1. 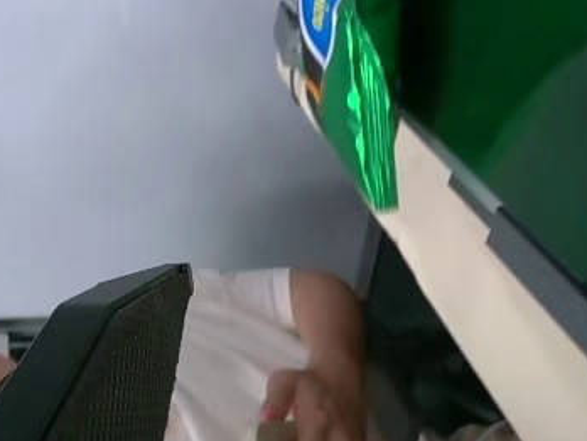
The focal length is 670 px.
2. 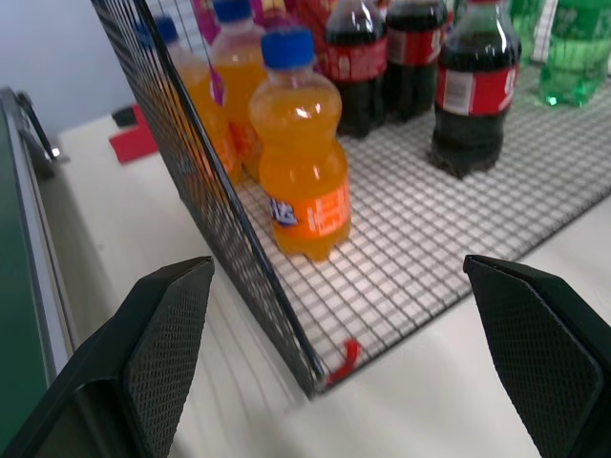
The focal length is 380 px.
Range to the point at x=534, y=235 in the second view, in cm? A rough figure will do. 27 cm.
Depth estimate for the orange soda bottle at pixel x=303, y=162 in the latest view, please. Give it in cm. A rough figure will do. 23 cm.
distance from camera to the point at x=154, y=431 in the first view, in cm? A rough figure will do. 9 cm.
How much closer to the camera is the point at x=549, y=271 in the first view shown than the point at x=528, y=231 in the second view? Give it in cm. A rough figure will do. 12 cm.
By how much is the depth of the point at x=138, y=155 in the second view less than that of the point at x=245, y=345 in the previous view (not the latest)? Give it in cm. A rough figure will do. 32 cm.
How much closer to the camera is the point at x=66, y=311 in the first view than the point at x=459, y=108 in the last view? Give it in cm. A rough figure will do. 21 cm.
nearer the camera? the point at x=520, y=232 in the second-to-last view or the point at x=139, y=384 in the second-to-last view The point at x=139, y=384 in the second-to-last view.
